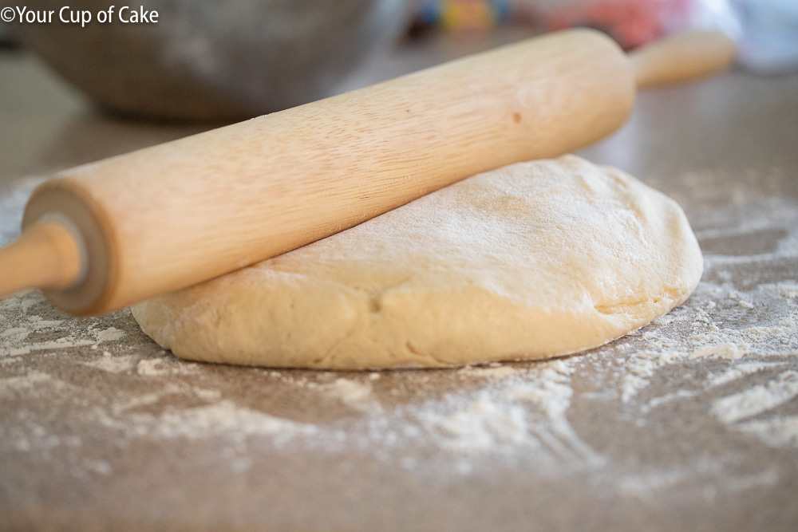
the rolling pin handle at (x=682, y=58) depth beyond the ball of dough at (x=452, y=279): 200 millimeters
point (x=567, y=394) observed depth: 388 millimeters
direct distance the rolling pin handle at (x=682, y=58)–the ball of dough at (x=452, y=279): 266 millimeters
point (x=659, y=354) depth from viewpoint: 413 millimeters
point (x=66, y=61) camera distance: 720 millimeters
